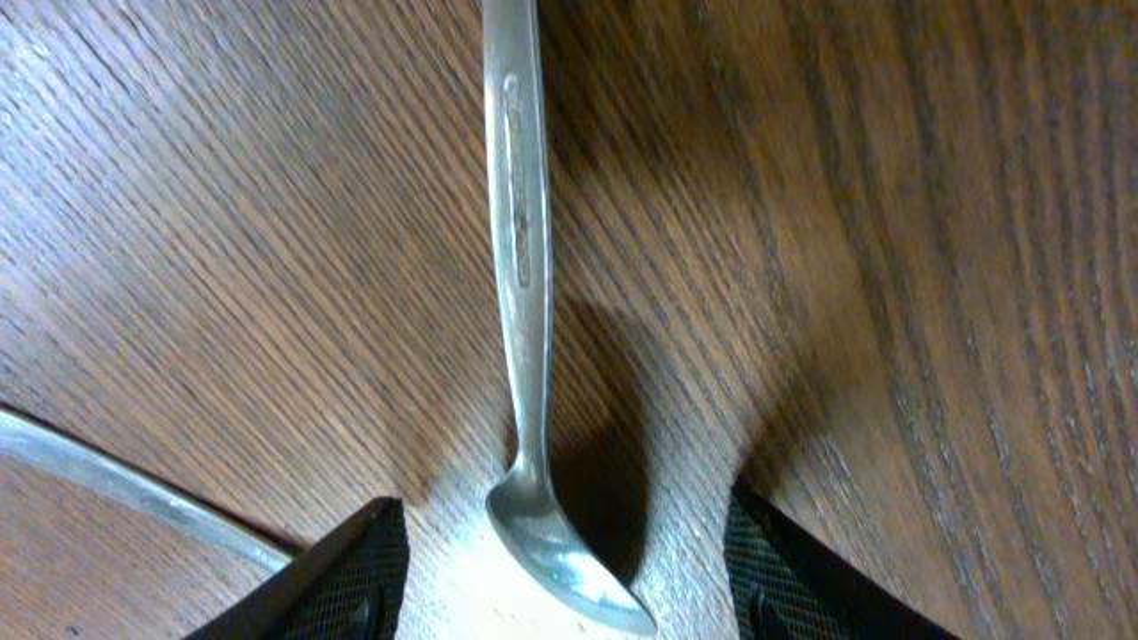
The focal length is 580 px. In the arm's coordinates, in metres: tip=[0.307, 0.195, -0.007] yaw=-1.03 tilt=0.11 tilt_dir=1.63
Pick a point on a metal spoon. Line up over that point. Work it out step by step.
Metal spoon: pixel (539, 536)
Going straight down, the gripper lands at: (566, 512)
Offset right in the picture ~ -0.004 m
Offset up in the picture ~ -0.005 m
Picture right, in the arm's axes = (cos(yaw), sin(yaw)) = (cos(-1.03), sin(-1.03)) = (0.515, -0.857)
Picture up, in the arm's axes = (-sin(yaw), cos(yaw)) = (0.857, 0.515)
Move = offset right * picture right + offset up * picture up = -0.004 * (0.515, -0.857) + (-0.005) * (0.857, 0.515) = (-0.006, 0.001) m
New position = tip + move = (0.307, 0.195) + (-0.006, 0.001) = (0.301, 0.196) m
Length of the move = sqrt((-0.006)**2 + 0.001**2) = 0.006 m
Lined up before the move (within 0.02 m)? 0.006 < 0.02, so yes
